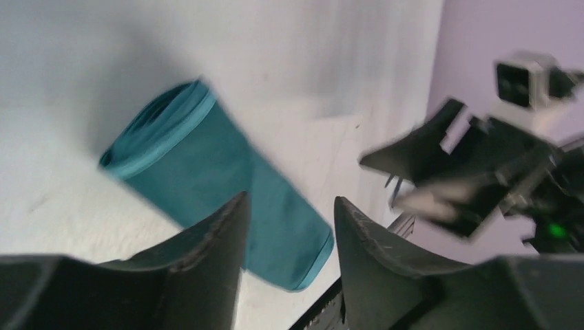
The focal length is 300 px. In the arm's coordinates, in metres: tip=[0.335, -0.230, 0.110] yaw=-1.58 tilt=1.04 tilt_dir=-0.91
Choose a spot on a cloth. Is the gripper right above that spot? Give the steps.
Cloth: at (181, 155)
Where the gripper would land: (191, 170)
Offset right in the image ~ -0.006 m
Offset up in the image ~ 0.012 m
Image right, in the arm's axes = (cos(yaw), sin(yaw)) = (cos(-1.58), sin(-1.58)) = (-0.009, -1.000)
Image up, in the arm's axes = (-sin(yaw), cos(yaw)) = (1.000, -0.009)
Move = offset right * image right + offset up * image up = -0.006 * (-0.009, -1.000) + 0.012 * (1.000, -0.009) = (0.012, 0.006) m
New position = tip + move = (0.335, -0.230) + (0.012, 0.006) = (0.347, -0.224) m
Length of the move = sqrt(0.012**2 + 0.006**2) = 0.013 m
Lined up (within 0.02 m)? 0.013 < 0.02, so yes
